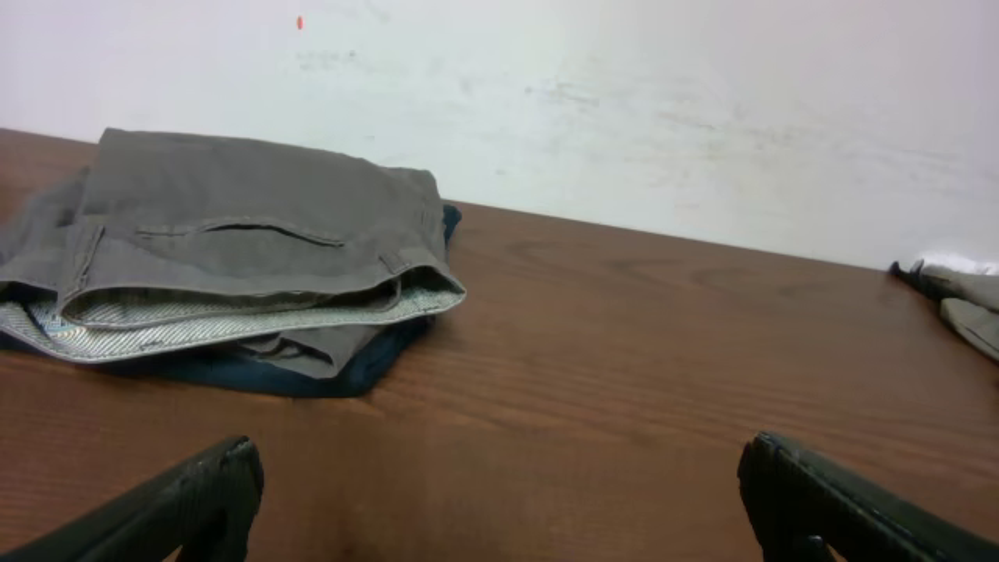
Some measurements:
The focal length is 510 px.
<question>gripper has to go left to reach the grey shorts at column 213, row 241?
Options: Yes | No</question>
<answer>Yes</answer>
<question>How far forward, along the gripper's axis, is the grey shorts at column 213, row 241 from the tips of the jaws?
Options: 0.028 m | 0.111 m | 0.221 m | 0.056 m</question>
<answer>0.221 m</answer>
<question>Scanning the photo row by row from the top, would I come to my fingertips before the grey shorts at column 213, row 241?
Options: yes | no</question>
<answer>no</answer>
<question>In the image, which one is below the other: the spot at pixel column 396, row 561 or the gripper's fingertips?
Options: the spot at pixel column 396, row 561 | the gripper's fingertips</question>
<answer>the spot at pixel column 396, row 561</answer>
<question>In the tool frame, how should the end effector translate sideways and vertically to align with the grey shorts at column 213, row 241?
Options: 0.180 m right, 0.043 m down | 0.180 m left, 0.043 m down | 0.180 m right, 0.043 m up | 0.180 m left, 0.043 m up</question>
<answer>0.180 m left, 0.043 m down</answer>
